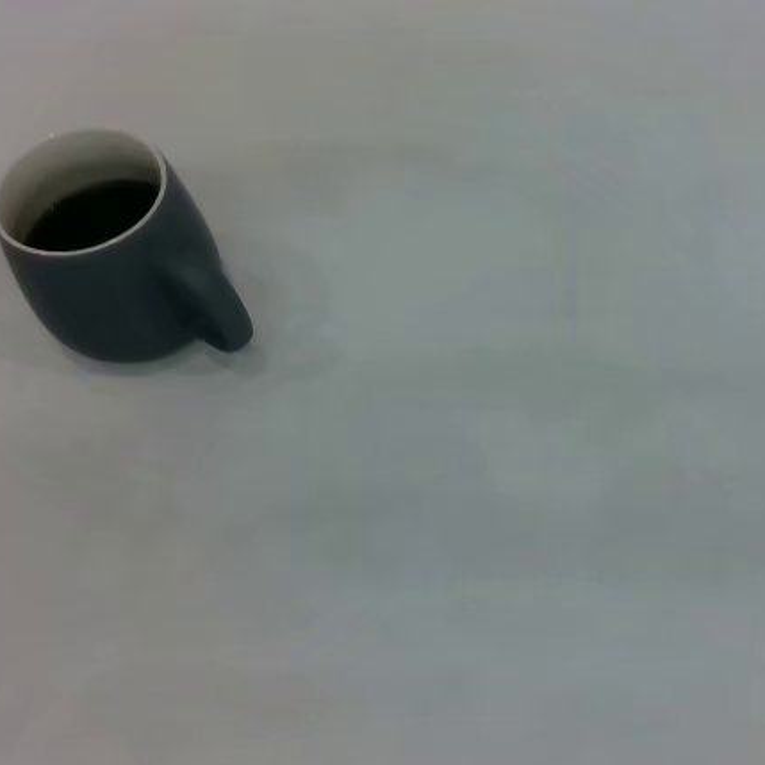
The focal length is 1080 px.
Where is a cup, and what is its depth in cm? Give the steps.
Location: (106, 295)
Endpoints: (27, 300), (203, 217)
Size in the image = √((203 - 27)² + (300 - 217)²) = 195 px
Physical size ≈ 9.2 cm
Depth = focal length × physical size / size in the image = 1080 × 9.2 / 195 = 51.0 cm
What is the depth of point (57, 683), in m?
0.480
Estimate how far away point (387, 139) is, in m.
0.642
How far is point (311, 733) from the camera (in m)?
0.471
